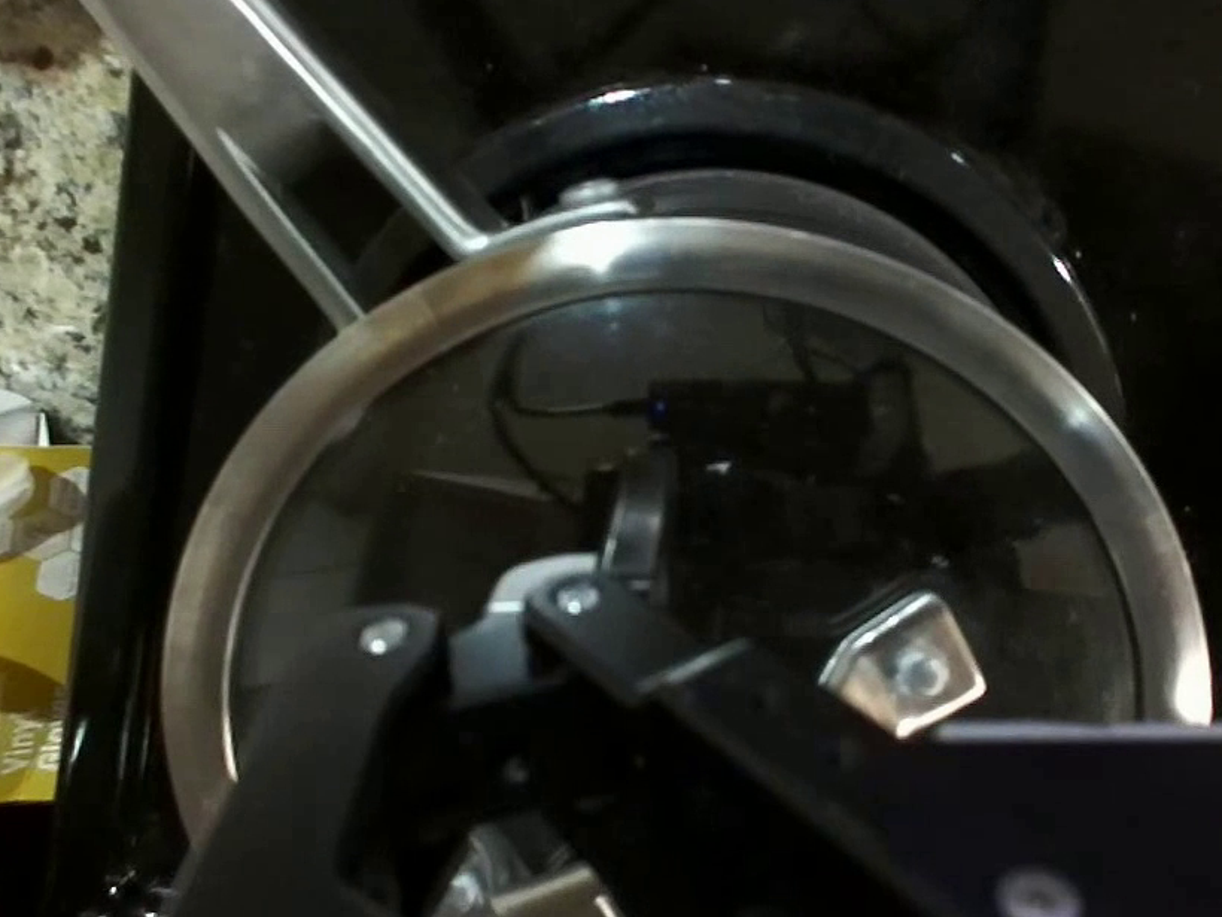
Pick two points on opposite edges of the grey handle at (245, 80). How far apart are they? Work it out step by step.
True size ≈ 2.5 cm
Edges: (186, 133), (299, 33)
Size in the image = √((299 - 186)² + (133 - 33)²) = 151 px
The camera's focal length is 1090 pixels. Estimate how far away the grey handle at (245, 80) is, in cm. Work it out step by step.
Distance from the camera = focal length × true size / size in the image = 1090 × 2.5 / 151 = 18.0 cm
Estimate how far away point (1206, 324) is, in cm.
30.1
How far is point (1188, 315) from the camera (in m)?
0.30
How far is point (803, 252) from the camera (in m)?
0.17
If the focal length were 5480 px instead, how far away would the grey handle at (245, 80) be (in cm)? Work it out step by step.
Distance from the camera = focal length × true size / size in the image = 5480 × 2.5 / 151 = 90.7 cm
